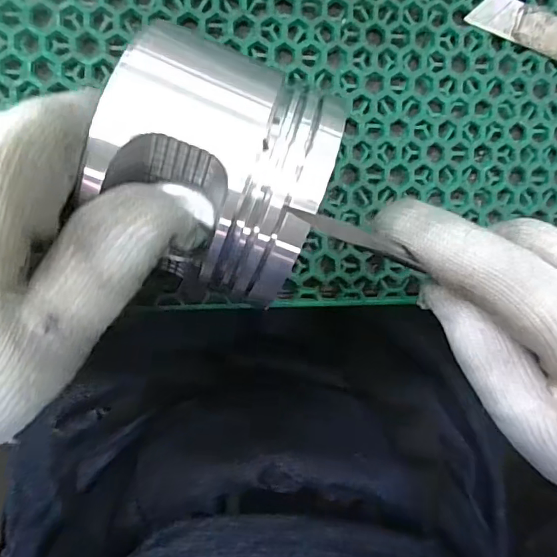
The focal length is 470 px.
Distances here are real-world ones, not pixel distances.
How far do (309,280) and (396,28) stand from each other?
0.122 meters

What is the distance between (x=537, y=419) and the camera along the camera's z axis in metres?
0.149

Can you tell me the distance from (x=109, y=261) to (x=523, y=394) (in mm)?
132

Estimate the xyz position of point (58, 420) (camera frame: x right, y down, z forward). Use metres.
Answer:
(-0.161, 0.103, 0.363)

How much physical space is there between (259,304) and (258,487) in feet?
0.408

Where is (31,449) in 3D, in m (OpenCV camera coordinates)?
(-0.180, 0.124, 0.366)

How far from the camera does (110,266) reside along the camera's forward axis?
0.129 metres

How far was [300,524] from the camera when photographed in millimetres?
244

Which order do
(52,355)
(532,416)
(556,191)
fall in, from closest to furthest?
(52,355)
(532,416)
(556,191)

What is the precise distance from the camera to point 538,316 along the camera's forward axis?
0.131 m

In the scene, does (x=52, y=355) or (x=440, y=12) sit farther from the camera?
(x=440, y=12)

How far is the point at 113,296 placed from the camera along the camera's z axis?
5.29 inches

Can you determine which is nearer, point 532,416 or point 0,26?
point 532,416

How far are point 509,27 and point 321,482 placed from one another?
0.263 meters

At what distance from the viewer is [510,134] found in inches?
8.68

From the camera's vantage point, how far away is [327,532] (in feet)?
0.799

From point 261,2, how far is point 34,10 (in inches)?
3.70

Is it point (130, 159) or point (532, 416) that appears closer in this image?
point (130, 159)

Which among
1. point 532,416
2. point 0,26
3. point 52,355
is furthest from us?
point 0,26

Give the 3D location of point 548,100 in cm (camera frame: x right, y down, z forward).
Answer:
(13.1, -8.7, 21.9)

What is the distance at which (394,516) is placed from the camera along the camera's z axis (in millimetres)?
275

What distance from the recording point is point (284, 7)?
207mm

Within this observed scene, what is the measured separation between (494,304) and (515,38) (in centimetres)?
15.1
